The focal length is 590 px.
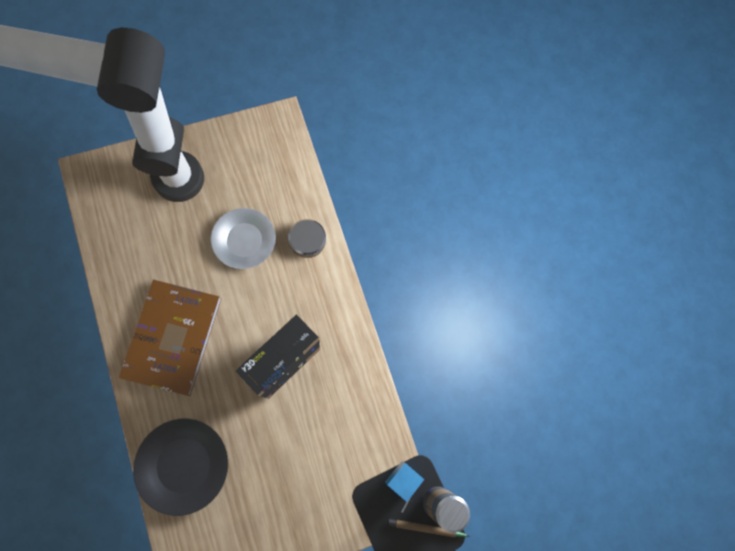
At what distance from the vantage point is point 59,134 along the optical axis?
7.050 ft

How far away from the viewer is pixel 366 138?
2229 millimetres

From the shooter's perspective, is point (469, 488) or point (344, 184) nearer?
point (469, 488)

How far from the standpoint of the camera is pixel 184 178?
51.52 inches

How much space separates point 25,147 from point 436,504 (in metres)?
1.99

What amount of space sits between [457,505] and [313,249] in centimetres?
63.7

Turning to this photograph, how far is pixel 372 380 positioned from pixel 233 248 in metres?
0.43

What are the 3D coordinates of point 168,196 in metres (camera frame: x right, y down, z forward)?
(-0.448, -0.177, 1.322)

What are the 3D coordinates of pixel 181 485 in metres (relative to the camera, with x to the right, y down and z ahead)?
(-0.383, 0.432, 1.208)

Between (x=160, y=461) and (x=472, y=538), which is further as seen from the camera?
(x=472, y=538)

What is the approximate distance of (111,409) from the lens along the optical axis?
1.94 metres

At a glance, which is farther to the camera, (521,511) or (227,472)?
(521,511)

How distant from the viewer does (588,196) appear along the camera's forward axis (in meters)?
2.23

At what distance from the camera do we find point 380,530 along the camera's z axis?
1.01 meters

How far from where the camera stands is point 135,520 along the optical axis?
6.115 feet

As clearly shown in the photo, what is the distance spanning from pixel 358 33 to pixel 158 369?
1.65m

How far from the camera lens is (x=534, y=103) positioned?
2313 millimetres
